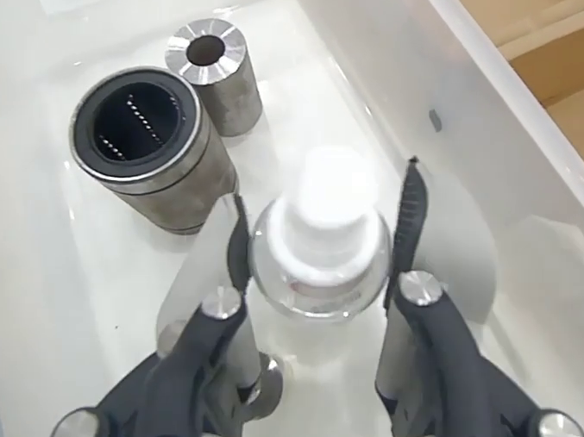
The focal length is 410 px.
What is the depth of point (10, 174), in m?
0.222
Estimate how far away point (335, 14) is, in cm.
23.1
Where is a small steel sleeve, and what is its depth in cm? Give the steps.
Location: (216, 75)
Endpoints: (185, 25), (258, 119)
Apparent size = √((258 − 185)² + (119 − 25)²) = 119 px
True size ≈ 5.8 cm
Depth = focal length × true size ÷ apparent size = 410 × 5.8 ÷ 119 = 20.0 cm
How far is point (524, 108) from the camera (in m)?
0.125
